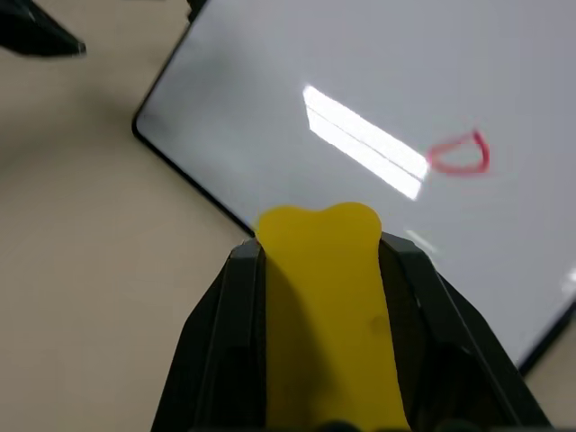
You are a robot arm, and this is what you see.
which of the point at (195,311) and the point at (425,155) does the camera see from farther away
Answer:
the point at (425,155)
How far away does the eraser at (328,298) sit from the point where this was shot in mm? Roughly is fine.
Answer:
87 mm
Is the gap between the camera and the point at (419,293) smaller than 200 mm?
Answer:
yes
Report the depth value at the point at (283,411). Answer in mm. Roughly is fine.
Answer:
77 mm
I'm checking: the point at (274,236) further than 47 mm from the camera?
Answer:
yes
